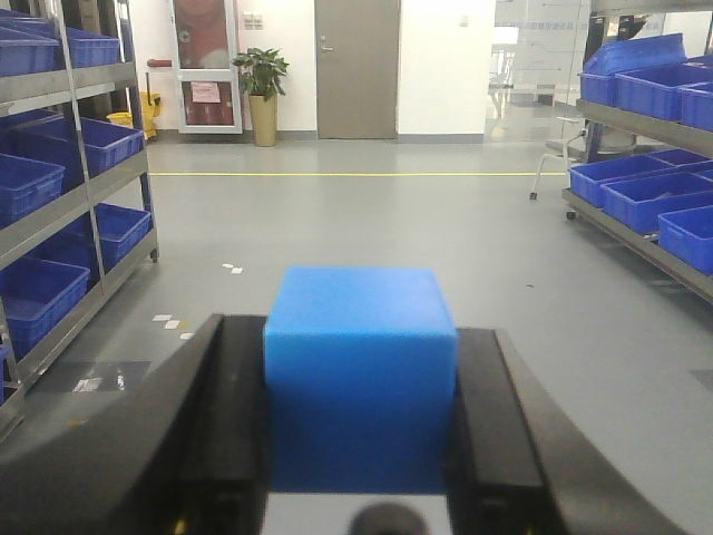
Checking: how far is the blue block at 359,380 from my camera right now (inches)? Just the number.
3.6

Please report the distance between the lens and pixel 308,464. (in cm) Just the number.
9.9

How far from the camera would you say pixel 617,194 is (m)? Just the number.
2.611

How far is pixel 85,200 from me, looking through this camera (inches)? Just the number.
80.9

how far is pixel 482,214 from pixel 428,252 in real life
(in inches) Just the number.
29.7

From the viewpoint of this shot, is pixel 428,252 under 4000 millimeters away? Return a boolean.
true

